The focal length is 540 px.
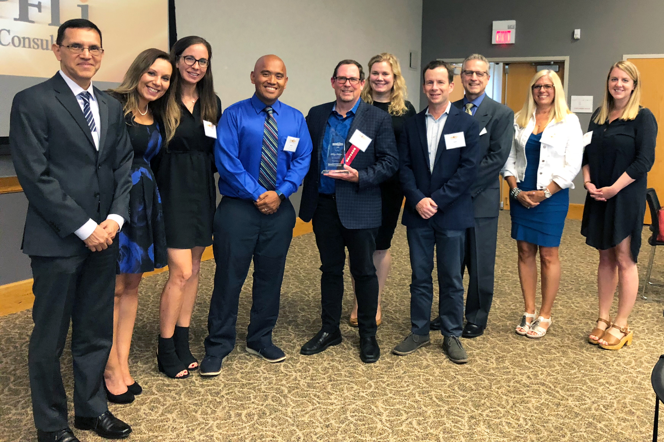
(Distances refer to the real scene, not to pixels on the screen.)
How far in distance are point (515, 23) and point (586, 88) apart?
147 centimetres

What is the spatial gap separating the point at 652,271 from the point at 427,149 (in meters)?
3.30

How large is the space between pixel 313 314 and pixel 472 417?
1.59 m

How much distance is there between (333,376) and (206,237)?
99 cm

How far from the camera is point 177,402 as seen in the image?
8.42ft

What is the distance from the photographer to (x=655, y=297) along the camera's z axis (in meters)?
4.27

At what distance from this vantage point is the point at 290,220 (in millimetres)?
2980

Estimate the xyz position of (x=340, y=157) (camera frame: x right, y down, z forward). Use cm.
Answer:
(5, -35, 296)

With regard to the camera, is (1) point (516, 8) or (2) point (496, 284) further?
(1) point (516, 8)

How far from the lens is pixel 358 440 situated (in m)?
2.28

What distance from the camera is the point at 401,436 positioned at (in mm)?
2311

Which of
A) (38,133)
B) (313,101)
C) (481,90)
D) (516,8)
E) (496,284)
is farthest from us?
(516,8)

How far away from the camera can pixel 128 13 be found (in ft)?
14.3

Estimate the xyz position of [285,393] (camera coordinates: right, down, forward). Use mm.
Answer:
(-230, 848, 2670)

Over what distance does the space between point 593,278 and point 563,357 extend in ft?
6.37

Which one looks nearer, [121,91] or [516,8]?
[121,91]

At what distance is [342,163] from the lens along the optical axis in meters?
2.95

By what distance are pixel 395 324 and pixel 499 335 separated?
2.18 ft

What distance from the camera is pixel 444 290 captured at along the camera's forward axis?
3100 millimetres

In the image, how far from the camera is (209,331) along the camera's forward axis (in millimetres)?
2867

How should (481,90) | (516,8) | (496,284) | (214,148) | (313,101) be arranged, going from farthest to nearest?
(516,8) > (313,101) > (496,284) > (481,90) > (214,148)

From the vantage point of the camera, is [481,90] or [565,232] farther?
[565,232]

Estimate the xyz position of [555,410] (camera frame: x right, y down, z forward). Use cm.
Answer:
(104, 88, 254)
